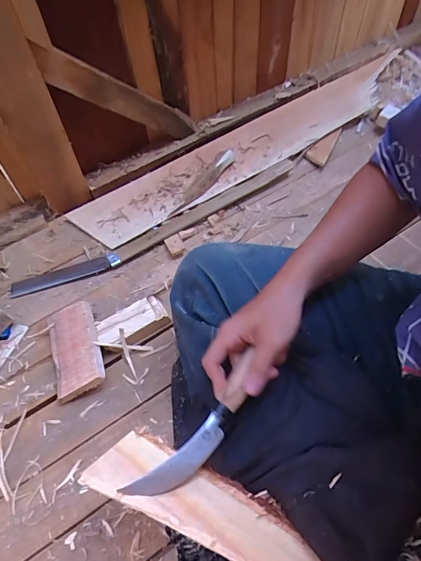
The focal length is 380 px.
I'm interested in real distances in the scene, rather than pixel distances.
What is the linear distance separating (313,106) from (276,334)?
712 millimetres

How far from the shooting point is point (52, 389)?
23.92 inches

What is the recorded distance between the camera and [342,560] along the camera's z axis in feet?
1.019

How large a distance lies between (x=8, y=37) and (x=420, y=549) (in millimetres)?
805

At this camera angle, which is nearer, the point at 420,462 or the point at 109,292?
the point at 420,462

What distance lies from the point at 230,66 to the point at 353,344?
694 millimetres

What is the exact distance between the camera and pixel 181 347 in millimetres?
511

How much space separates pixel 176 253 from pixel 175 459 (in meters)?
0.420

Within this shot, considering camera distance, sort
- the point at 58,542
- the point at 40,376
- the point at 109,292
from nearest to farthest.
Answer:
1. the point at 58,542
2. the point at 40,376
3. the point at 109,292

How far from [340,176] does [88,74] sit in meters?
0.532

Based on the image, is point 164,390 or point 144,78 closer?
point 164,390

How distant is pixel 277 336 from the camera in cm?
37.8

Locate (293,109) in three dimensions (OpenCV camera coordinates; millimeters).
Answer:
(193, -400, 899)

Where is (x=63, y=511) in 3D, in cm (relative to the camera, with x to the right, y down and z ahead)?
(-19.8, 31.2, 51.9)

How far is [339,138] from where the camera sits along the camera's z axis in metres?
0.866

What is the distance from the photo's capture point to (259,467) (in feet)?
1.264

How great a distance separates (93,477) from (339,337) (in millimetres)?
302

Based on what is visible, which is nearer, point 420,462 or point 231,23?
point 420,462

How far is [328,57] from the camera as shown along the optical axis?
0.958 metres

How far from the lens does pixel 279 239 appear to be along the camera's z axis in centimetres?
74.4

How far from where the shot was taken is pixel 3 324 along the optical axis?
657 mm

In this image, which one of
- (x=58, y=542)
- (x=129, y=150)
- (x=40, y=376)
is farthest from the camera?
(x=129, y=150)

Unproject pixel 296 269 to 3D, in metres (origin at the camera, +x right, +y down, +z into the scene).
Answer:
(0.090, -0.012, 0.403)
